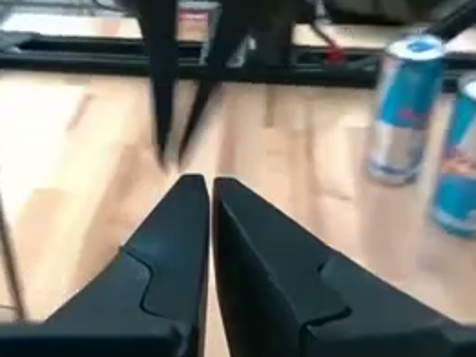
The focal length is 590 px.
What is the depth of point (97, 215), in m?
0.540
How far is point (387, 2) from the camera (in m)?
0.221
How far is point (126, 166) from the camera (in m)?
0.600
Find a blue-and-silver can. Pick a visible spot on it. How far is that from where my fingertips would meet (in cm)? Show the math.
Where the fingertips would meet: pixel (209, 201), depth ~ 11.0 cm
Blue-and-silver can: pixel (414, 53), depth ~ 50.3 cm
Ahead = object depth - fingertip depth = 50.3 - 11.0 = 39.3 cm
Right of the fingertips ~ 21.2 cm
Down from the fingertips ~ -5.7 cm
Distance = sqrt(ahead**2 + right**2 + down**2) = sqrt(39.3**2 + 21.2**2 + (-5.7)**2) = 45.0 cm
